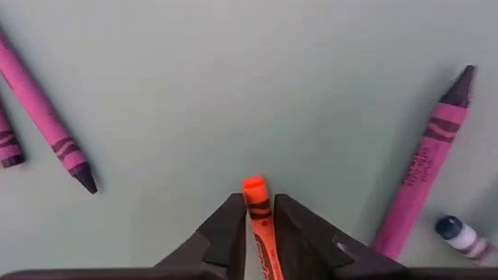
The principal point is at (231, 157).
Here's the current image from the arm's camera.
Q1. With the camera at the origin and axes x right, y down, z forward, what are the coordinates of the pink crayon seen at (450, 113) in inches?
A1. (2.7, -0.5, 3.6)

